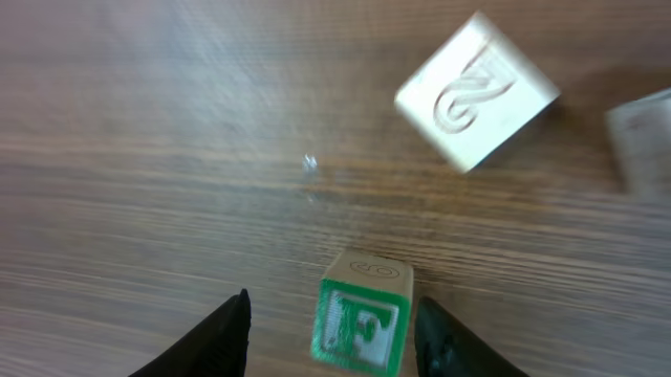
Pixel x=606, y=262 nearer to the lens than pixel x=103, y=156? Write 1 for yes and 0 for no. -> 1
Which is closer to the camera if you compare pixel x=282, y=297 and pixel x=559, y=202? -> Pixel x=559, y=202.
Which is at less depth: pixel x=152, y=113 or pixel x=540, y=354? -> Pixel x=540, y=354.
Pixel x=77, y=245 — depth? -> About 17.7 centimeters.
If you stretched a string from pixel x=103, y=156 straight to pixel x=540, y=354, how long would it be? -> About 20.8 centimeters.
